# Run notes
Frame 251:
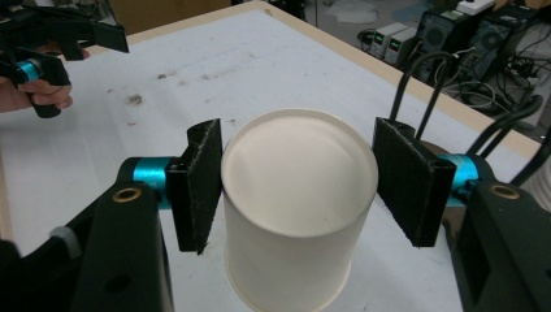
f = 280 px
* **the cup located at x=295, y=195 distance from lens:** 9.1 centimeters
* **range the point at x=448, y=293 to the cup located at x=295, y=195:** 22.8 centimeters
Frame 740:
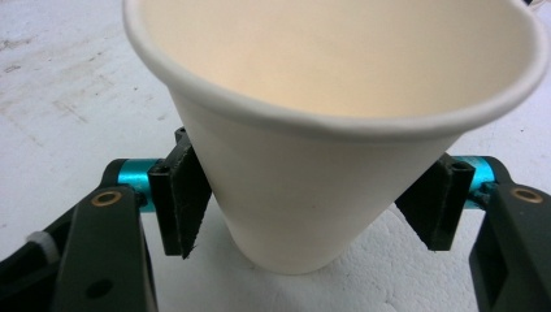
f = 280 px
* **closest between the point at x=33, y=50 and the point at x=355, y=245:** The point at x=355, y=245
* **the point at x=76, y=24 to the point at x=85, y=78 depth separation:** 3.8 centimeters
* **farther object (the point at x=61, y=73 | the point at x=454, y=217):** The point at x=61, y=73
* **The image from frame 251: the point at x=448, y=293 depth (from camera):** 23.8 centimeters
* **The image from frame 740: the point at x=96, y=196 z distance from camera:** 6.3 centimeters
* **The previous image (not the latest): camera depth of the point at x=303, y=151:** 10.1 centimeters
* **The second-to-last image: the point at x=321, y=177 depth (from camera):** 9.6 centimeters
